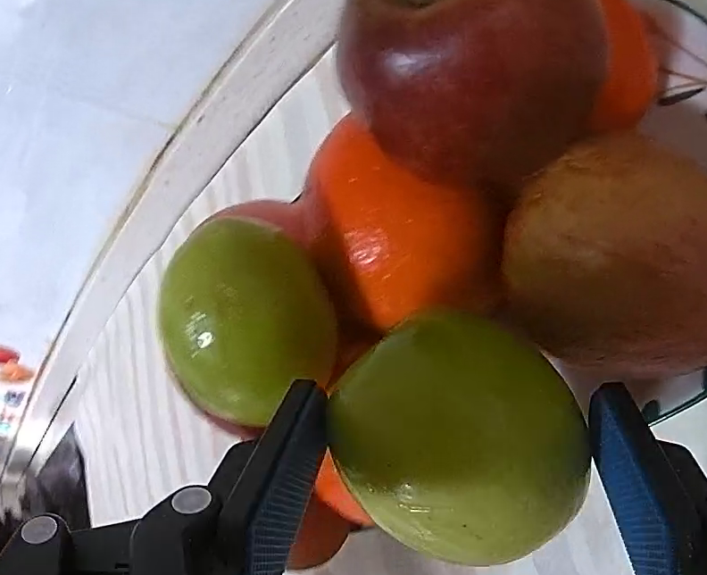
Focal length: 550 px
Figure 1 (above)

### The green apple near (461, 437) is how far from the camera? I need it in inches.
3.9 inches.

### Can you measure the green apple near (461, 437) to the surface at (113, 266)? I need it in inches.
16.9 inches.

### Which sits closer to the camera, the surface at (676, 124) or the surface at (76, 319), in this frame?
The surface at (676, 124).

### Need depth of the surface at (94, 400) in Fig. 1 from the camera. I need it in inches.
19.6 inches.

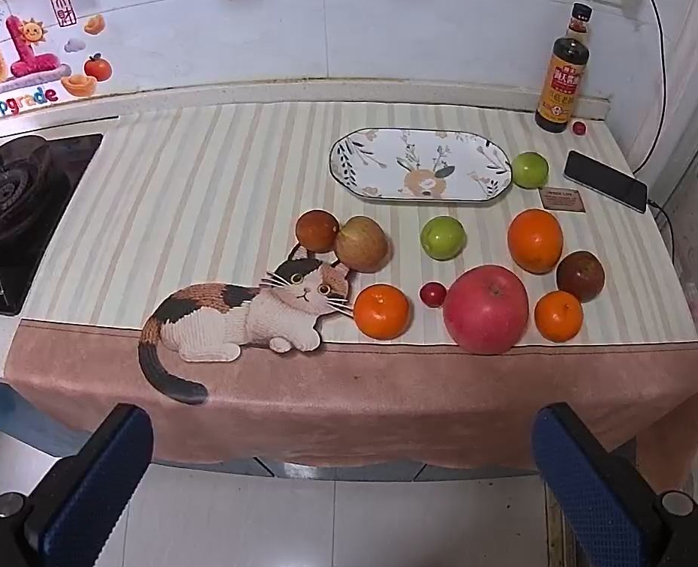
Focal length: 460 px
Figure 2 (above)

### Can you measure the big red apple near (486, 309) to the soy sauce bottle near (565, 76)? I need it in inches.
17.7 inches.

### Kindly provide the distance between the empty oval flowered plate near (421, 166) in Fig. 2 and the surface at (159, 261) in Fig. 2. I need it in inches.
16.1 inches.

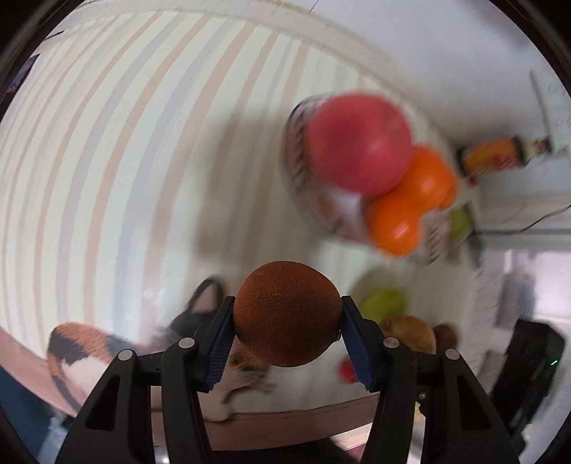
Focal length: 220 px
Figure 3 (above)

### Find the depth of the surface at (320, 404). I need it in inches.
8.3 inches.

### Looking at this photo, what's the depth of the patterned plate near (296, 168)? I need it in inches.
7.3 inches.

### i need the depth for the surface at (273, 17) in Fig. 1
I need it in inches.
11.2 inches.

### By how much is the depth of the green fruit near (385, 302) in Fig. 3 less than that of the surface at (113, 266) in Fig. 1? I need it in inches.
9.7 inches.

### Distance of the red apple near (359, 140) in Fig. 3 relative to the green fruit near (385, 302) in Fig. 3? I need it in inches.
6.4 inches.

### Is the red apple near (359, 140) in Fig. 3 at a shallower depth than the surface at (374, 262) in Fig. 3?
Yes.

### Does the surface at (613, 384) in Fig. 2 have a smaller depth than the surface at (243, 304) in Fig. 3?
No.

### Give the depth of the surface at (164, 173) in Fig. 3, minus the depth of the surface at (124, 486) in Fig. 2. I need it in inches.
2.5 inches.

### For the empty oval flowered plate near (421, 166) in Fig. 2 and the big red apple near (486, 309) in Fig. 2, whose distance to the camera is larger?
The empty oval flowered plate.

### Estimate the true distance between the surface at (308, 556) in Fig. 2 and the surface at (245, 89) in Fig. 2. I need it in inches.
42.7 inches.

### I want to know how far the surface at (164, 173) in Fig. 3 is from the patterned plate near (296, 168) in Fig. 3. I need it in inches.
4.5 inches.

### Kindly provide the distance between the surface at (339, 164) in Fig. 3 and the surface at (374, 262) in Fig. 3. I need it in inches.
5.0 inches.

